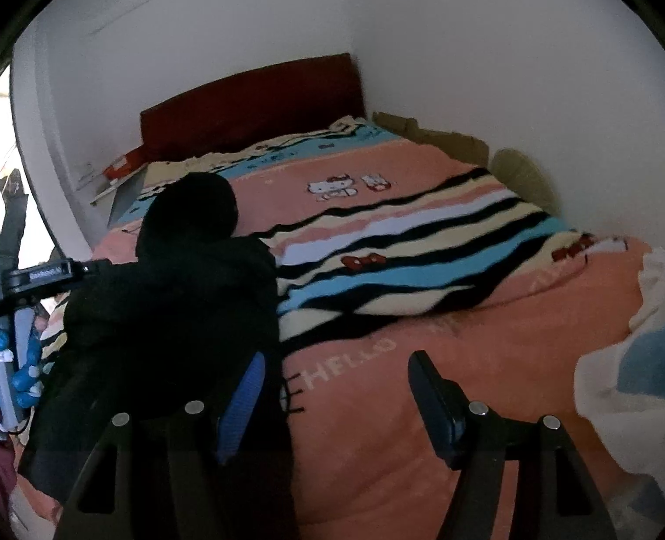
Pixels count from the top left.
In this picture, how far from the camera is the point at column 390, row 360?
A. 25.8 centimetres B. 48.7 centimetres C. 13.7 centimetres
A
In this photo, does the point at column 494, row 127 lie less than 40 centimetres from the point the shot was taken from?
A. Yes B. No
B
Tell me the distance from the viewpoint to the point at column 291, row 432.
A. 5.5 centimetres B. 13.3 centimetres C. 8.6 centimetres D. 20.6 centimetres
D
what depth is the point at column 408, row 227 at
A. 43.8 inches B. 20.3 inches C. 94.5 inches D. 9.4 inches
B
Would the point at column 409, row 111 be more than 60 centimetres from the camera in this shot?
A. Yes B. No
A
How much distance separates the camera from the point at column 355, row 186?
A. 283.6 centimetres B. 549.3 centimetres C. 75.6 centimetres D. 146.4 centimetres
C
